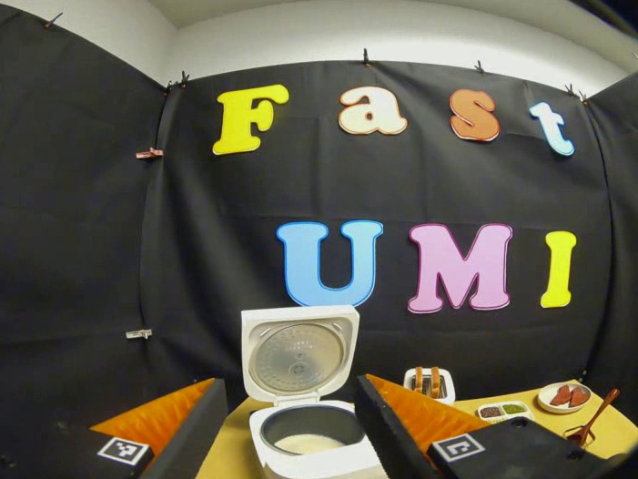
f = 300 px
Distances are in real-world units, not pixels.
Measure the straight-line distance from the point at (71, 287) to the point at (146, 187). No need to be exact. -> approx 0.52 metres
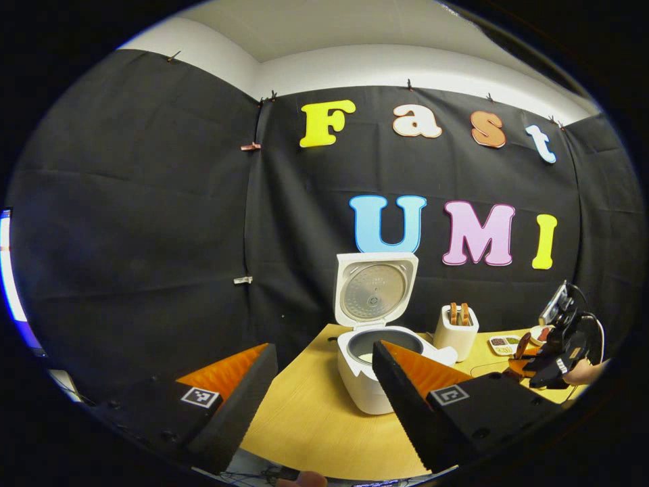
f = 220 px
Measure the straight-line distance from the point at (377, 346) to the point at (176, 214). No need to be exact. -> approx 0.79 metres
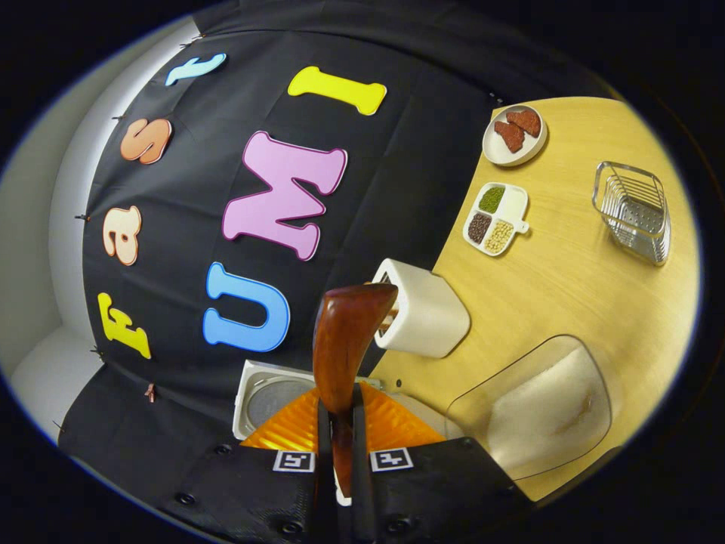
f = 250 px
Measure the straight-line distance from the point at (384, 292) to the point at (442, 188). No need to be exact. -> approx 0.68 metres
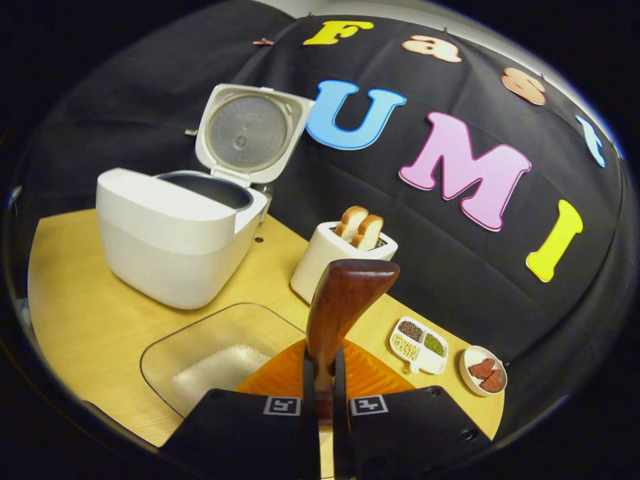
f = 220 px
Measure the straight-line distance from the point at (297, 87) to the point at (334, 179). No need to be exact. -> approx 0.52 metres
